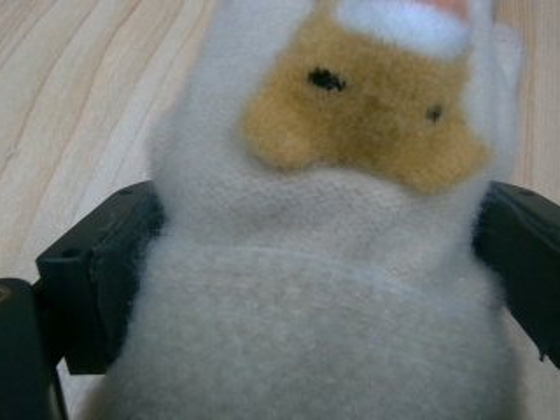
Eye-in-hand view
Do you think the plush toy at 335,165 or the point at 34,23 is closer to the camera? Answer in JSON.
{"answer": "plush toy at 335,165"}
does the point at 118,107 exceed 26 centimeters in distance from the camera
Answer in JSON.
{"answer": false}
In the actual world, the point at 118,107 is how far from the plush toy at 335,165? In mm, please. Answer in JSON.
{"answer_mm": 83}
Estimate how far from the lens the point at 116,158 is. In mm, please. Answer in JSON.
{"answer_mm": 114}
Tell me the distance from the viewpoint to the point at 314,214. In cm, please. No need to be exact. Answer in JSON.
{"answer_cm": 7}
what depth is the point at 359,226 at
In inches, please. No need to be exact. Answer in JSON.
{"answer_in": 3}
